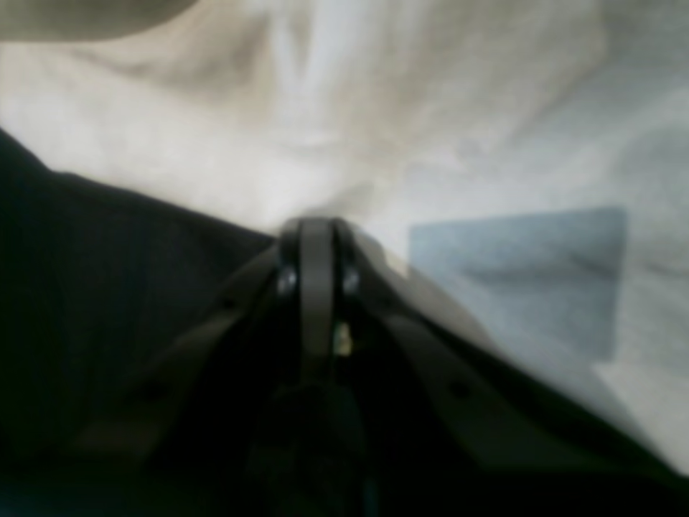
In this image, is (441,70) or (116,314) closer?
(441,70)

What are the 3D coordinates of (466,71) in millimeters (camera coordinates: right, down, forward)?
(31, -48, 104)

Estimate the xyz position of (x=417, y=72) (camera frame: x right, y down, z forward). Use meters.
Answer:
(0.019, -0.049, 0.105)

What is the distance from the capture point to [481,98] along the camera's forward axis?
0.350ft

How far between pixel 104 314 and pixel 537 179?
173 mm

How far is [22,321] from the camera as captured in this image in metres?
0.176

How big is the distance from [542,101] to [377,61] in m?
0.044

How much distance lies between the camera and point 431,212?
4.74 inches

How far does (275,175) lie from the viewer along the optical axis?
12.3cm

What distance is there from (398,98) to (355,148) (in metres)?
0.018

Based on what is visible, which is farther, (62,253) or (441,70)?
(62,253)

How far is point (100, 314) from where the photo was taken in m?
0.164

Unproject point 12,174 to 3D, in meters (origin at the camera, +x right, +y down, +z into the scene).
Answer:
(-0.137, -0.035, 0.149)

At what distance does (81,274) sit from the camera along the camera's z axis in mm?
159

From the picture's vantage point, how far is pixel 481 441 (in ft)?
0.183

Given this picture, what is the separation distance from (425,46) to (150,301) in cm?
13.4

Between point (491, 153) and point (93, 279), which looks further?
point (93, 279)

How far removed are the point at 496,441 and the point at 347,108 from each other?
3.58 inches

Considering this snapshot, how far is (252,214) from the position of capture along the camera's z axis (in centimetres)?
12.8

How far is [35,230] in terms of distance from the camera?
0.513 ft

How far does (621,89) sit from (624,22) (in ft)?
0.049
